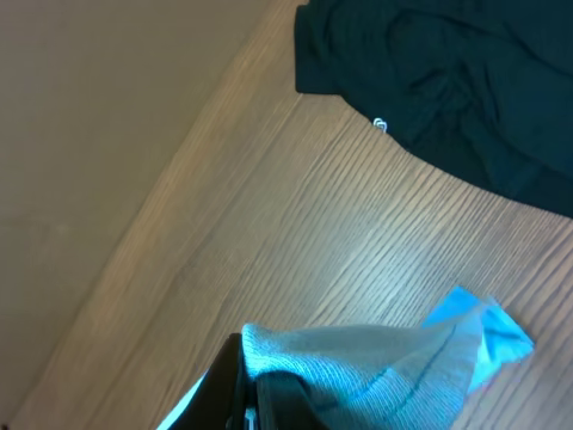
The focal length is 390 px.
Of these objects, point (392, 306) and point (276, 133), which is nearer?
point (392, 306)

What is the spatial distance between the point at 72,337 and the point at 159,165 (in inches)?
14.78

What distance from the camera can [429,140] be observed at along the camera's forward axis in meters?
0.495

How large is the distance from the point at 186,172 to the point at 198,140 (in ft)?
0.201

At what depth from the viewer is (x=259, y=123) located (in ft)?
2.057

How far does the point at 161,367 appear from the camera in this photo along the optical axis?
0.604 metres

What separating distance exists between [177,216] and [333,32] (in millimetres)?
384

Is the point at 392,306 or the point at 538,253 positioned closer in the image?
the point at 538,253

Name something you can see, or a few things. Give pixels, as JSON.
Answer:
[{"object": "cloth", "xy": [384, 357]}]

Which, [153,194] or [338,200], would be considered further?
[153,194]

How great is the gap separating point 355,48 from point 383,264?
30.2 cm

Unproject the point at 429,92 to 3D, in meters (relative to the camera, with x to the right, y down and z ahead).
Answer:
(0.176, -0.152, 0.496)

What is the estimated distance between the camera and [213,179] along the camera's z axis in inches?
25.36

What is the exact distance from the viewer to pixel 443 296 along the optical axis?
45.9cm

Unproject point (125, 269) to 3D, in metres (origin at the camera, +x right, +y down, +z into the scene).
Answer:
(-0.295, 0.100, 0.686)

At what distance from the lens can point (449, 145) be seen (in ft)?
1.586

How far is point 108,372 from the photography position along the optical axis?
2.132 feet

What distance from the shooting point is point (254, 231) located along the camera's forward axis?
0.587 meters
